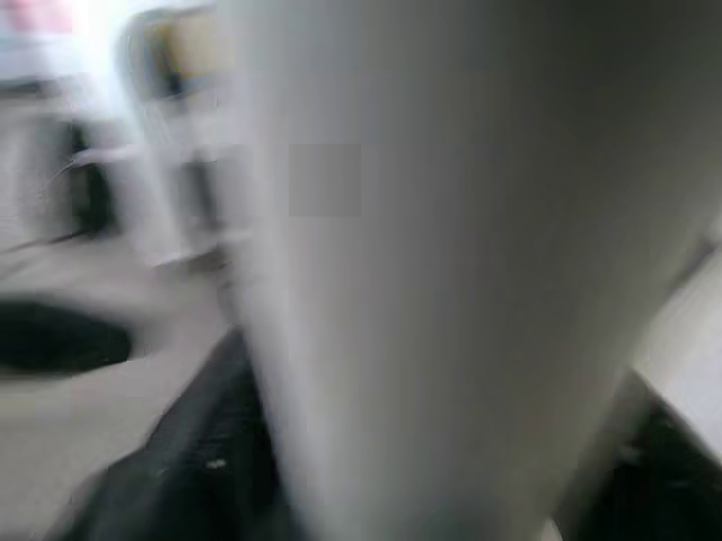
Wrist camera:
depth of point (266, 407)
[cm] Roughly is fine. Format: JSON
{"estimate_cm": 6}
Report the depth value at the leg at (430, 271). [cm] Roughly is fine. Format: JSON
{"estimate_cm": 5}
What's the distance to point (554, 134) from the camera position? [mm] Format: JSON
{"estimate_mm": 39}
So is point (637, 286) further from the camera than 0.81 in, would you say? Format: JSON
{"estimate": true}
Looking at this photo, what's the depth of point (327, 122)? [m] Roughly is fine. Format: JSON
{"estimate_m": 0.04}
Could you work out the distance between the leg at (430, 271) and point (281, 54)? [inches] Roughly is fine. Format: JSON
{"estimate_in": 1}
